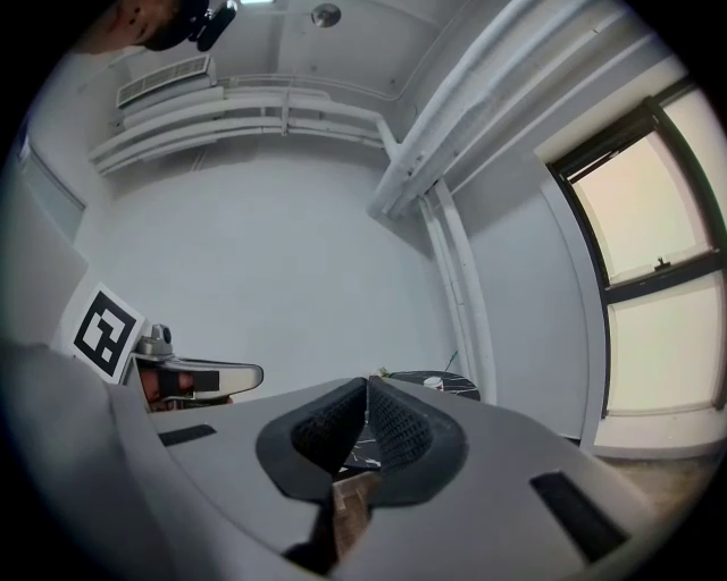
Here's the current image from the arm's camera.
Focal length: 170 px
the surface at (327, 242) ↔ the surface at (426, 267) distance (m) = 0.9
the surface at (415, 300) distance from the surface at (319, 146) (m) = 1.9
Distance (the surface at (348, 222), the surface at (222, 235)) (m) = 1.0
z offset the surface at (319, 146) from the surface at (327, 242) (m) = 0.2
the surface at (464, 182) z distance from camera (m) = 1.1
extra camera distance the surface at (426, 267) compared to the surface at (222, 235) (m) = 0.6
